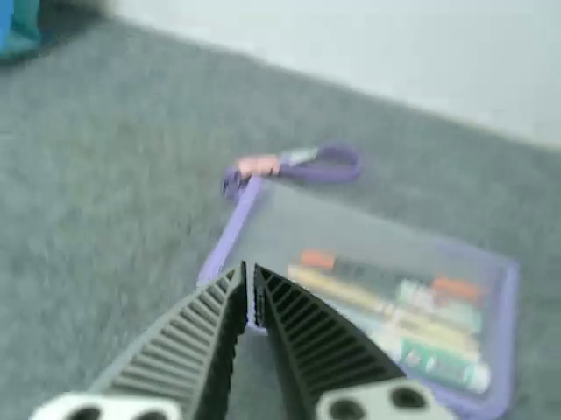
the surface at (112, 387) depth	7.9 centimetres
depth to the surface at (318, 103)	45.0 centimetres
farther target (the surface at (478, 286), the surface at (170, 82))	the surface at (170, 82)
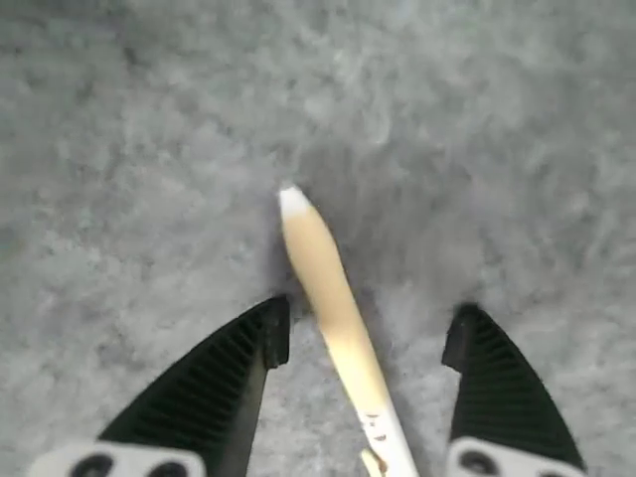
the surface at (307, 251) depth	10.9 centimetres
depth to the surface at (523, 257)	11.5 centimetres
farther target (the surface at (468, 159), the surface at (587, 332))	the surface at (587, 332)
